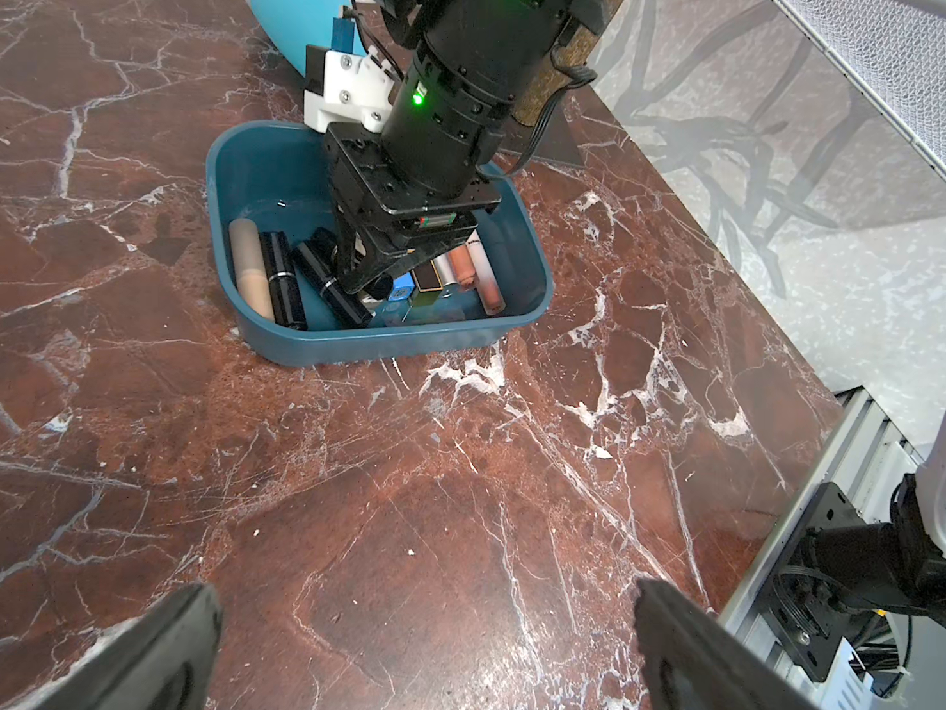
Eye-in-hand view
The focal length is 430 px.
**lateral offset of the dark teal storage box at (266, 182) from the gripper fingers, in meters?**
0.122 left

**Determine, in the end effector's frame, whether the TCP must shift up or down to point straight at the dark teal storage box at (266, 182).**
up

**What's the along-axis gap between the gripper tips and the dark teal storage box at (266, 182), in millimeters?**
294

